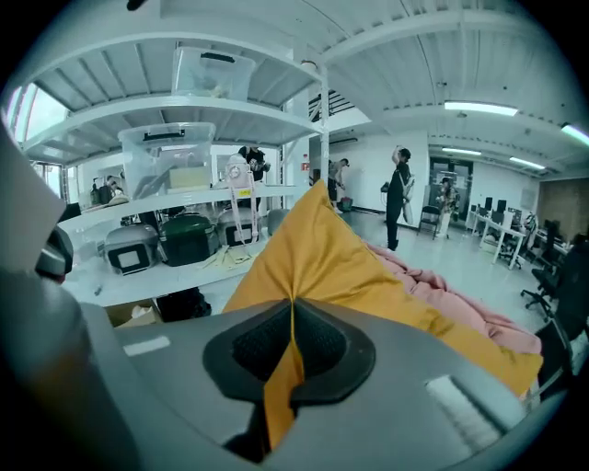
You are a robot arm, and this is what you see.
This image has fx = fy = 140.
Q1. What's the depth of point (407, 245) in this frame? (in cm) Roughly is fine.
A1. 244 cm or so.

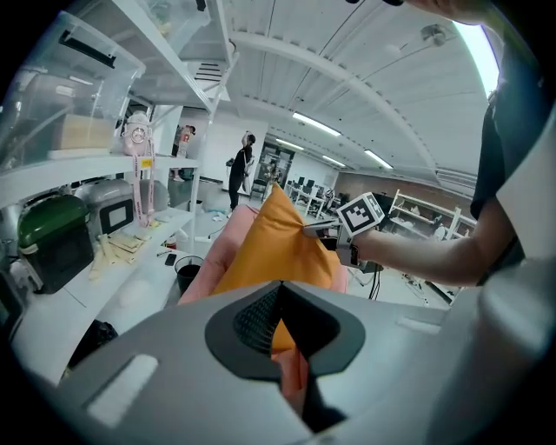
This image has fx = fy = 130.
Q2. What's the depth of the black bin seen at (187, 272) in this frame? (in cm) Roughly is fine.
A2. 87 cm or so.

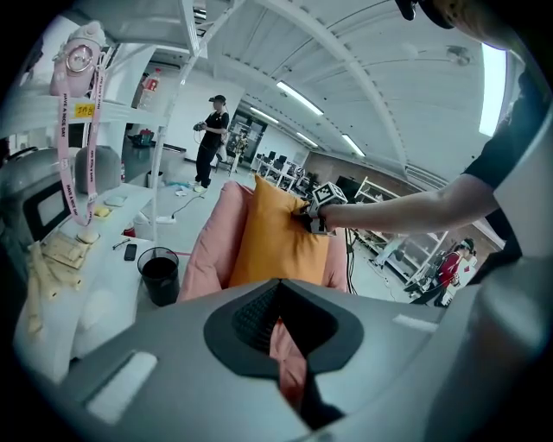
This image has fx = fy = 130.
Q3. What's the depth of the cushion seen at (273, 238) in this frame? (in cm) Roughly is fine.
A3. 42 cm or so.

